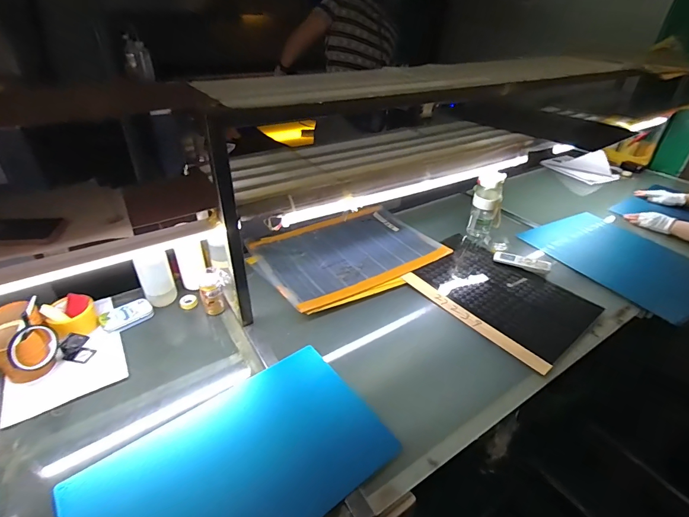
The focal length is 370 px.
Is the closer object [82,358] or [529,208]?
[82,358]

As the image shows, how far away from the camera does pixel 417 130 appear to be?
4.304 feet

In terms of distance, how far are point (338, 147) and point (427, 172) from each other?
30.9 cm

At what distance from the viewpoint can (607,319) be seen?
1.003m

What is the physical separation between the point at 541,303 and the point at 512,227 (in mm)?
459

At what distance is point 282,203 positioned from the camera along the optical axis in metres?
0.823

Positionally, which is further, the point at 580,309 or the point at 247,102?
the point at 580,309

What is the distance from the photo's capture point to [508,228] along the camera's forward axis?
1432 mm

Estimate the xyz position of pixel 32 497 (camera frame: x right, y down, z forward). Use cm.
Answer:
(-74.6, 57.1, 88.3)

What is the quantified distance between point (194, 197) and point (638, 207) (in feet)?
6.096

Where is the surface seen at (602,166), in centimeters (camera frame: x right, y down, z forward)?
(134.2, -48.0, 192.4)

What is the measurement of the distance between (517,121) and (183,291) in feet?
5.093

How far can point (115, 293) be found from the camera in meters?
1.075

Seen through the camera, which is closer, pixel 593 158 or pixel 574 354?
pixel 574 354

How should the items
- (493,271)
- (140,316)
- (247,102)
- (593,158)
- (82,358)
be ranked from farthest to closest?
(593,158) → (493,271) → (140,316) → (82,358) → (247,102)

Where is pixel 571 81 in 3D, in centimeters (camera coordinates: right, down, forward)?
(124.7, -97.3, 203.1)

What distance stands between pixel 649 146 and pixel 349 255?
205.1 centimetres

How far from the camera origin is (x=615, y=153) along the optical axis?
2193 millimetres

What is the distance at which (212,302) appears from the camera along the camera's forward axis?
0.958 metres

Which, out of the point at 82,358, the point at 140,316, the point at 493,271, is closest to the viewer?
the point at 82,358

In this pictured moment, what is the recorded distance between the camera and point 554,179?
6.743ft

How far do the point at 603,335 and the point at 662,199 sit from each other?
120.2cm

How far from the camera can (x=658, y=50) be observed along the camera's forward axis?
189.5cm
